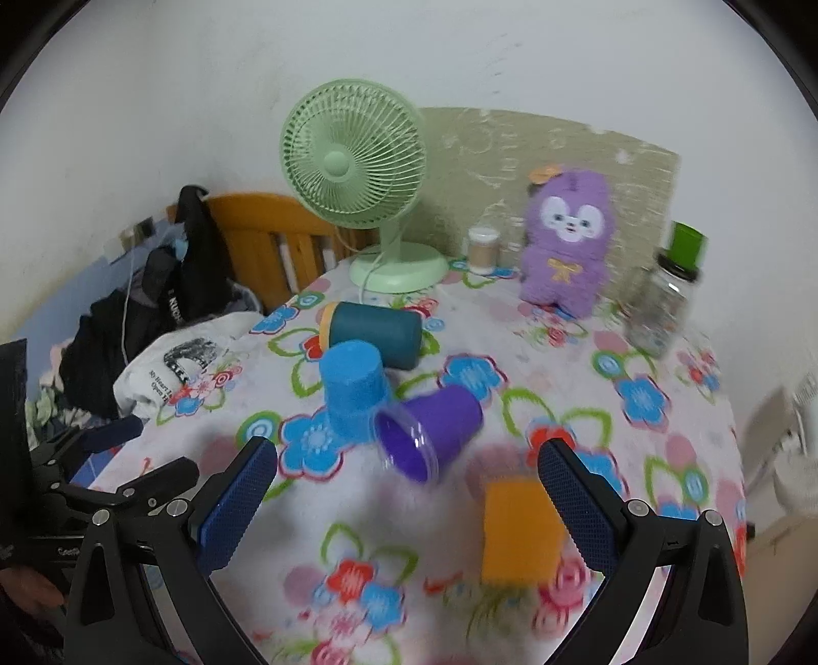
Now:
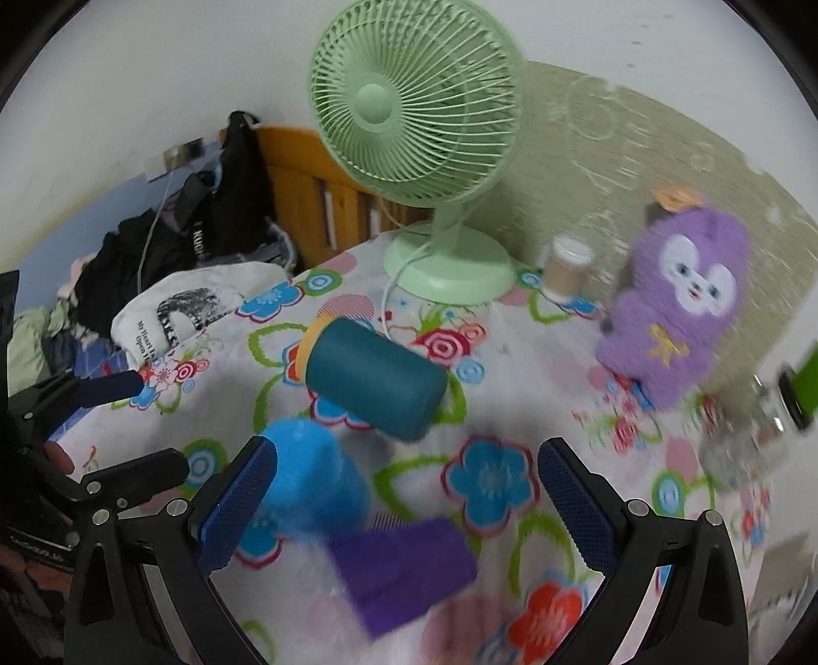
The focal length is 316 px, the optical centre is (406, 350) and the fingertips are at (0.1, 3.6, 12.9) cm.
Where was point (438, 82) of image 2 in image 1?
[373, 140]
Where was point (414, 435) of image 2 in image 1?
[411, 363]
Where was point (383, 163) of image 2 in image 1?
[347, 201]
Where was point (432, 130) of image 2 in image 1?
[375, 173]
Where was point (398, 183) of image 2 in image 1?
[357, 214]
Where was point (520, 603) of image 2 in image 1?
[524, 441]
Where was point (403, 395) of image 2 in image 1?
[398, 336]
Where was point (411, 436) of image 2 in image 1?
[409, 364]
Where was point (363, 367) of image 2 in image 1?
[368, 323]
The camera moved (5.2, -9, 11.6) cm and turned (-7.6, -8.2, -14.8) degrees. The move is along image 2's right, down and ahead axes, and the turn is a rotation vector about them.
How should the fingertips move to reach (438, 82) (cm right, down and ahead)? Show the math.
Same point in image 1: (373, 140)
Lens distortion: large, but it has little effect on this depth
Without the rotation = (373, 140) rotated by (7.6, 8.2, 14.8) degrees = (484, 76)
Parallax in x = 484 - 438 = 46 px
Pixels from centre = 484 - 406 = 78 px
Depth = (focal length × move right - pixels from centre × move ahead) / parallax = (316 × 5.2 - 78 × 11.6) / 46 = (1643.2 - 904.8) / 46 = 738.4 / 46 = 16.1 cm
Right of the camera ≈ 2.2 cm
Down from the camera ≈ -18.8 cm
Offset = (right, down, depth) - fingertips = (2.2, -18.8, 16.1) - (0.1, 3.6, 12.9) = (2.1, -22.4, 3.2) cm
If I closed now, would that point be between the fingertips? no
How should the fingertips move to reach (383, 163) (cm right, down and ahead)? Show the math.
Same point in image 1: (347, 201)
Lens distortion: large, but it has little effect on this depth
Without the rotation = (347, 201) rotated by (7.6, 8.2, 14.8) degrees = (438, 143)
Parallax in x = 438 - 383 = 55 px
Pixels from centre = 438 - 406 = 32 px
Depth = (focal length × move right - pixels from centre × move ahead) / parallax = (316 × 5.2 - 32 × 11.6) / 55 = (1643.2 - 371.2) / 55 = 1272 / 55 = 23.1 cm
Right of the camera ≈ -1.9 cm
Down from the camera ≈ -15.7 cm
Offset = (right, down, depth) - fingertips = (-1.9, -15.7, 23.1) - (0.1, 3.6, 12.9) = (-2.0, -19.3, 10.2) cm
If I closed now, would that point be between the fingertips? no
